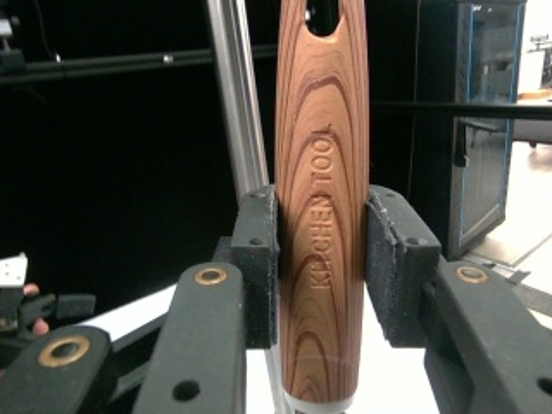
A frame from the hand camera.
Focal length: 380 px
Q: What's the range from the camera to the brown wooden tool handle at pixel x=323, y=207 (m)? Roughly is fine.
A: 0.09 m
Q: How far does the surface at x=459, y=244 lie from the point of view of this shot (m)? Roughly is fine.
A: 1.70 m
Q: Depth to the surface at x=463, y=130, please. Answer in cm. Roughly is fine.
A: 137 cm
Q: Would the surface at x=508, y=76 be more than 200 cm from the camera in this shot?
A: Nope
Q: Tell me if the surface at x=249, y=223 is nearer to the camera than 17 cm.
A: Yep
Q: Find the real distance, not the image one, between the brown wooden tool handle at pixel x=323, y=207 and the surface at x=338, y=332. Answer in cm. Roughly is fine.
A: 3 cm
